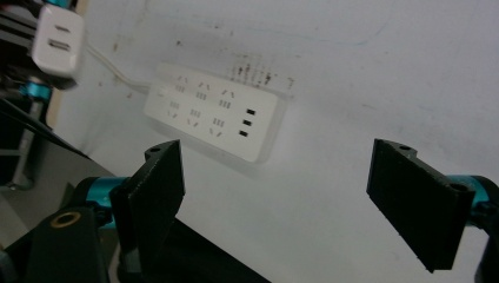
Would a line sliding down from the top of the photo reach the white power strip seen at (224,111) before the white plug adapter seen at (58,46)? no
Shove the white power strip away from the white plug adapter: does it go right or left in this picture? right
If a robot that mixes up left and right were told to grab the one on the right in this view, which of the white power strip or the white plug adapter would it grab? the white plug adapter
